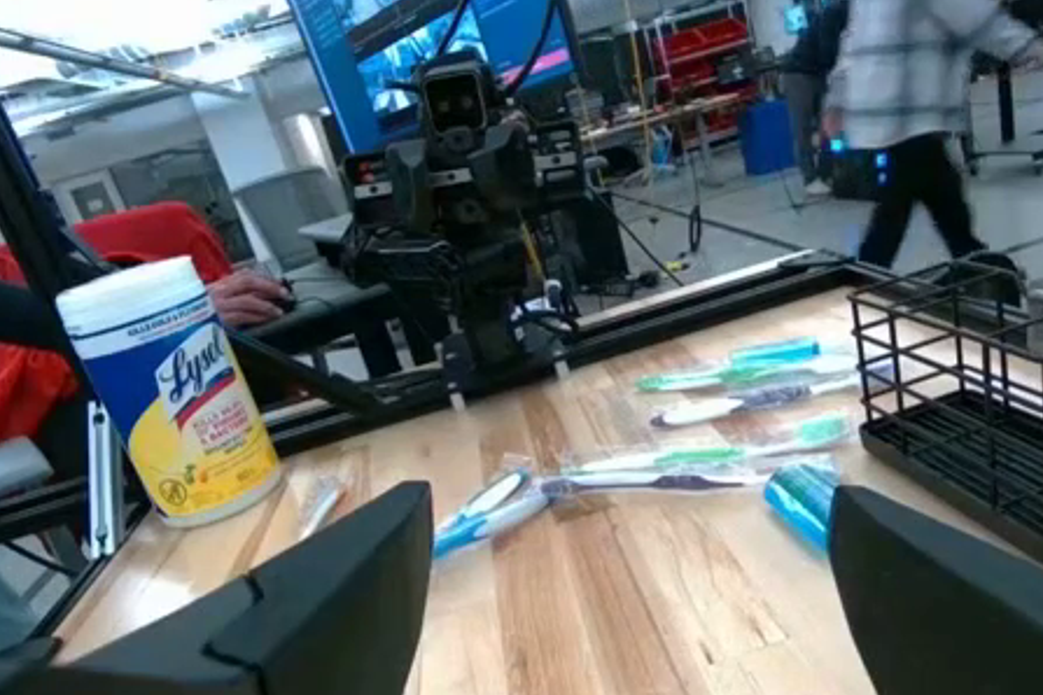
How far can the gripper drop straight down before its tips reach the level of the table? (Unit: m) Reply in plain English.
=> I'd estimate 0.194 m.
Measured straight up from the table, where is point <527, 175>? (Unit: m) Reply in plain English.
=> Its height is 0.199 m.
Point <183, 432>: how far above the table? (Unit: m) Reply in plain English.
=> It's 0.079 m up.
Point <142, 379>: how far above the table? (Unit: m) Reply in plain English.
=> Its height is 0.129 m.
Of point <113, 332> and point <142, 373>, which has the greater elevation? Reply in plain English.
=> It's point <113, 332>.
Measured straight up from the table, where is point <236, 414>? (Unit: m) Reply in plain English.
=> Its height is 0.075 m.
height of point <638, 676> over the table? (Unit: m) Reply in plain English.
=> It's 0.000 m up.
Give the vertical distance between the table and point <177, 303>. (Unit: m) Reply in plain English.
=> Its height is 0.176 m.
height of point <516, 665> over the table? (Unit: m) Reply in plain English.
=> It's 0.000 m up.
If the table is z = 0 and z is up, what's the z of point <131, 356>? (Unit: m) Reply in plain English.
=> It's 0.149 m up.
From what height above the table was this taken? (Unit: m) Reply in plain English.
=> The camera is at 0.252 m.
